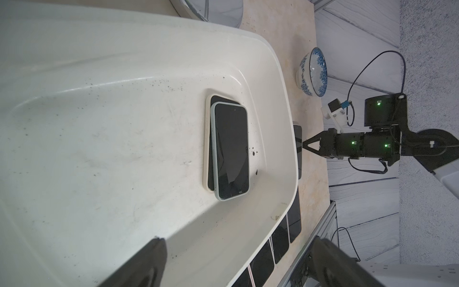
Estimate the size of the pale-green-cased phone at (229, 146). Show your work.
Actual span ≈ 14.9 cm
Endpoints: (228, 103), (232, 197)
Apparent span = √((232 − 228)² + (197 − 103)²) = 94 px
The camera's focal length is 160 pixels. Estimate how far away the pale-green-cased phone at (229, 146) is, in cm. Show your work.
Depth = focal length × actual span / apparent span = 160 × 14.9 / 94 = 25.4 cm
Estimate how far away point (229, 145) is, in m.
0.269
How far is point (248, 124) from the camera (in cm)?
33.3
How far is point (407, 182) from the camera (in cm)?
58.5
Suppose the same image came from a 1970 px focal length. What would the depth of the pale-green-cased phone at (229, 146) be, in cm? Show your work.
Depth = focal length × actual span / apparent span = 1970 × 14.9 / 94 = 312.3 cm
